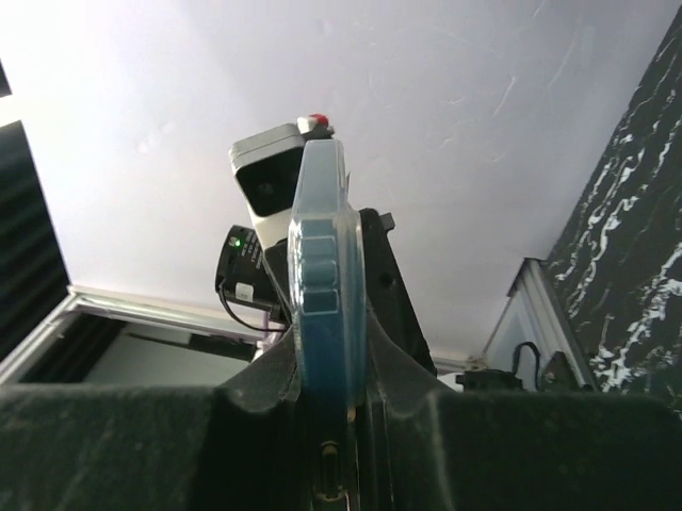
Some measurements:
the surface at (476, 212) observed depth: 28.3 inches
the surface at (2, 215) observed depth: 99.1 inches
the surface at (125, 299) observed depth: 37.4 inches
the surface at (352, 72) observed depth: 24.2 inches
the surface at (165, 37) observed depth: 24.4 inches
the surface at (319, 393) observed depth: 3.3 inches
